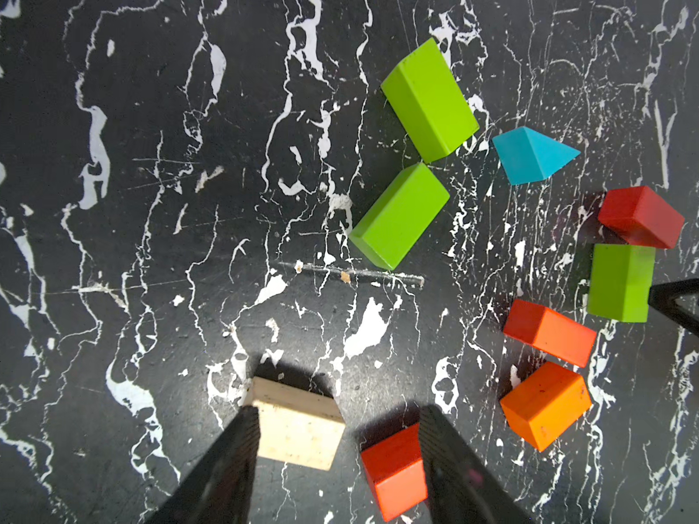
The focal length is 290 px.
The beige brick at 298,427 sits seventeen centimetres from the camera.
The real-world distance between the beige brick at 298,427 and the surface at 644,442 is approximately thirty-seven centimetres.
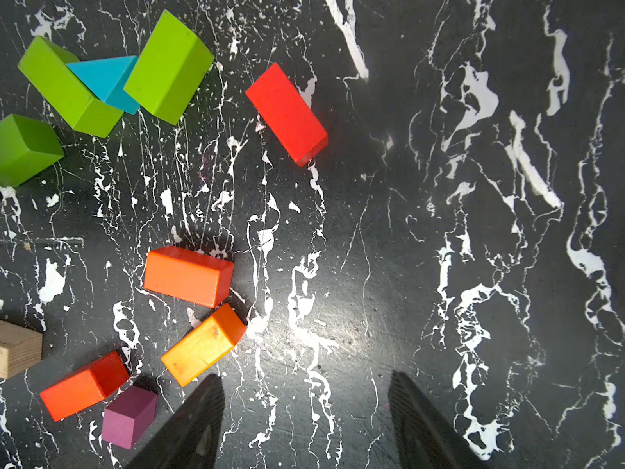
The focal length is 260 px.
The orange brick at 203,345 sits twenty-one centimetres from the camera.
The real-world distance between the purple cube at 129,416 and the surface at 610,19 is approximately forty-six centimetres.
